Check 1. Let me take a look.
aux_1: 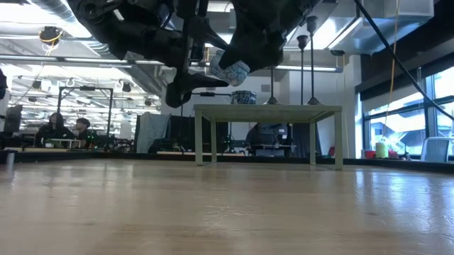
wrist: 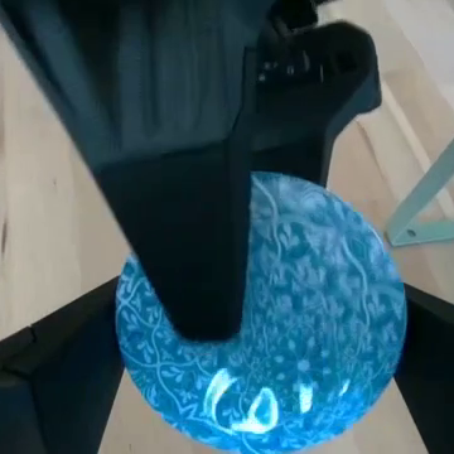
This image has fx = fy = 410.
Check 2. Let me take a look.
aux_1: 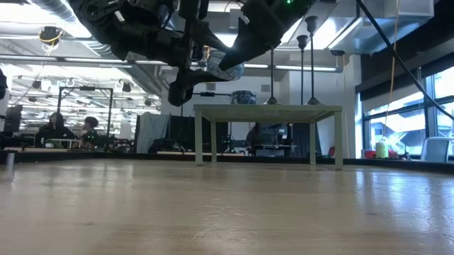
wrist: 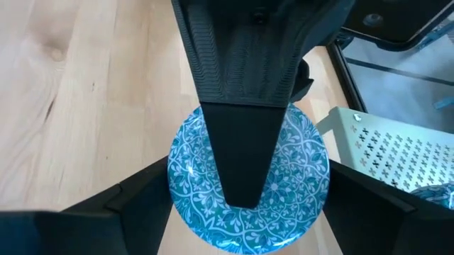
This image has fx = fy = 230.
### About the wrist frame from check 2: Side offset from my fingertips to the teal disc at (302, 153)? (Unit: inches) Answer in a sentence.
The left/right displacement of the teal disc at (302, 153) relative to the tool tip is 0.8 in right.

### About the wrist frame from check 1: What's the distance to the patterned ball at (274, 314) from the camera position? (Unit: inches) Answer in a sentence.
Measured from the camera, the patterned ball at (274, 314) is 3.3 in away.

